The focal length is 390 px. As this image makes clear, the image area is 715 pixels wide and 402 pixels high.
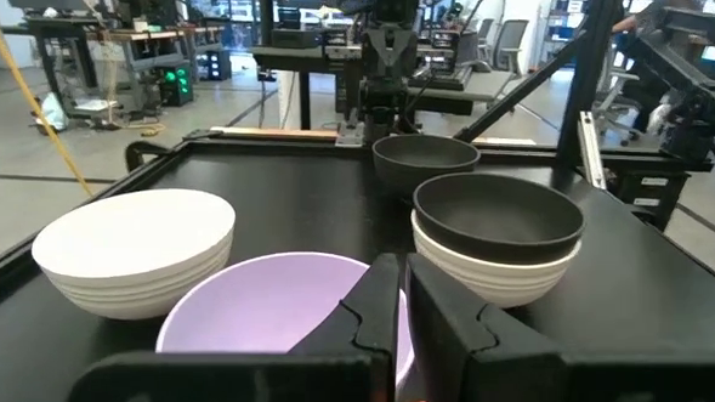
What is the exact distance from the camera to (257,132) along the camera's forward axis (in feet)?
2.746

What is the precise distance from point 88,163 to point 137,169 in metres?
3.047

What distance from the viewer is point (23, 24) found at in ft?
11.920

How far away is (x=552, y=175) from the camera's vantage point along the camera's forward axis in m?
0.696

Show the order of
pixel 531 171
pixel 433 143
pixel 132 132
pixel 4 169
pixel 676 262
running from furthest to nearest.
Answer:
pixel 132 132 → pixel 4 169 → pixel 531 171 → pixel 433 143 → pixel 676 262

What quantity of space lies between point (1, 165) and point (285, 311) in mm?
3747

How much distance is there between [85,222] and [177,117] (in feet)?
14.603

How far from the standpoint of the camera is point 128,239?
392 millimetres

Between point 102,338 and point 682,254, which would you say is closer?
point 102,338

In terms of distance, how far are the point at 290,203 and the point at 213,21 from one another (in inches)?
206.44

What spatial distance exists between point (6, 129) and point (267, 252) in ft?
15.337

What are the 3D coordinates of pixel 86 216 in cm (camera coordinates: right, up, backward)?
(-25.2, -1.5, -36.8)

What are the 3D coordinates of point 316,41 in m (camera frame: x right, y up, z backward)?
(-0.137, 0.530, -1.313)

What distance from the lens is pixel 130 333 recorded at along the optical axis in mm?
332

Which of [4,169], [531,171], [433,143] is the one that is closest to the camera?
[433,143]

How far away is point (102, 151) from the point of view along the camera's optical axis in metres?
3.368

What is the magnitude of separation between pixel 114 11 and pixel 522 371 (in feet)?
16.681

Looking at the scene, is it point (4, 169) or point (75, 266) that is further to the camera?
point (4, 169)

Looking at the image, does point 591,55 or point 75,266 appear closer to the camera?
point 75,266

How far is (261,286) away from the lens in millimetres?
309

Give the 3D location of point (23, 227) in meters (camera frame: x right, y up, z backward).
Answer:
(-1.845, -0.148, -2.189)

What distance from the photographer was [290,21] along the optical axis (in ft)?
4.146

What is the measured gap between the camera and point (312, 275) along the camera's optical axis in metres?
0.319
